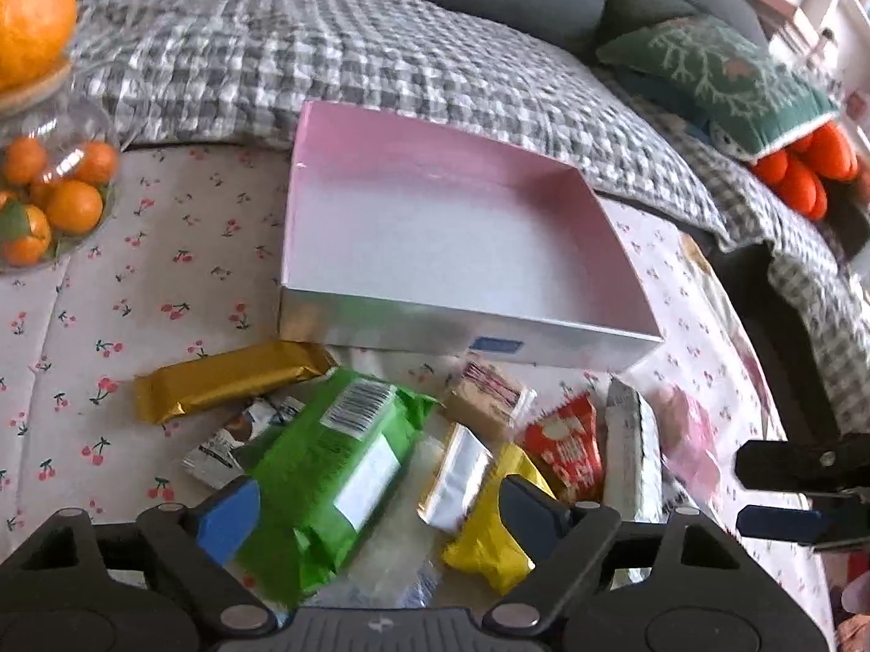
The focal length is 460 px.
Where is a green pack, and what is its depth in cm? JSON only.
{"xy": [335, 486], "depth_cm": 17.1}
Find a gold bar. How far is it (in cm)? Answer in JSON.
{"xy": [235, 381], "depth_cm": 22.4}
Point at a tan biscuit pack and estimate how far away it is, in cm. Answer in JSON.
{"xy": [487, 397], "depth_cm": 23.4}
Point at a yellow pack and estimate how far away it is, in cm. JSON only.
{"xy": [490, 536], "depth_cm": 17.7}
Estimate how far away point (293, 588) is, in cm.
16.1
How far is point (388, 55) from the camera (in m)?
0.357
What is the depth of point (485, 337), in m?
0.251
